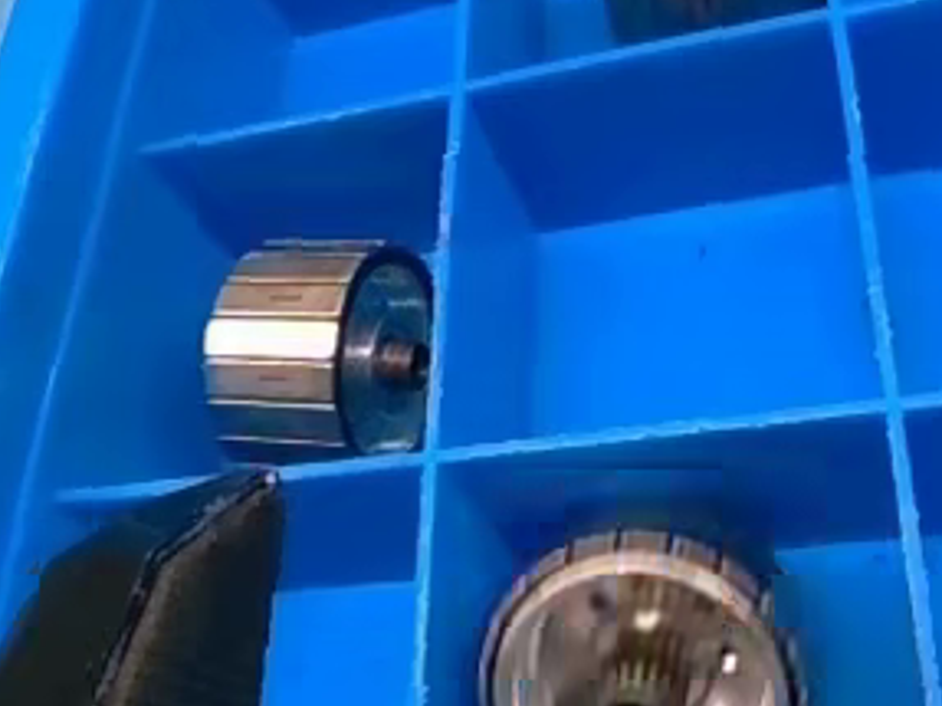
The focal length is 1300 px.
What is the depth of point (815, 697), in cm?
15.3
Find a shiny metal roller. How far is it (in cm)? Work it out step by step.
Position in the image: (638, 681)
Edge pixels: (480, 692), (802, 692)
Span in pixels = 802 - 480 = 322 px
Actual span ≈ 3.6 cm
Distance = focal length × actual span / span in pixels = 1300 × 3.6 / 322 = 14.5 cm
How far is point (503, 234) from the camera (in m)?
0.185
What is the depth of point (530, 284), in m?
0.193
